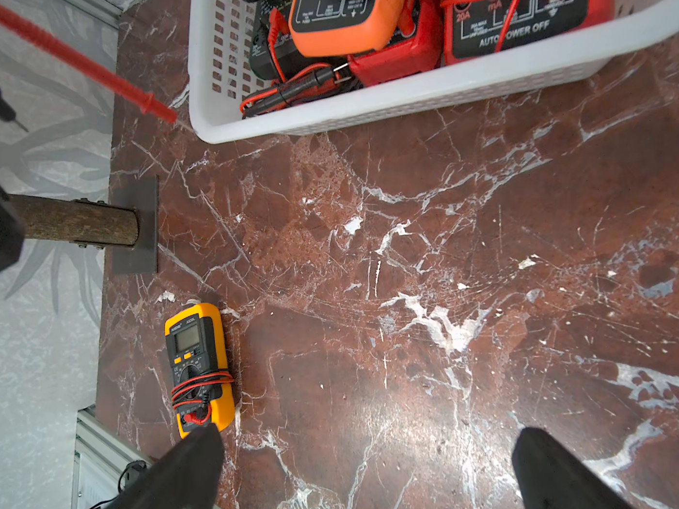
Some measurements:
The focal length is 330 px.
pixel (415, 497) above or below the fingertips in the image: below
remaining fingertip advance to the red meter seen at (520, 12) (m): 0.152
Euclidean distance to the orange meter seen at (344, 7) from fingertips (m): 0.218
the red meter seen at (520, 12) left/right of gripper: right
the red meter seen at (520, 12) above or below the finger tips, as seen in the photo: above
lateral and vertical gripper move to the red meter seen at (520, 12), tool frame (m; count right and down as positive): 0.083, -0.118
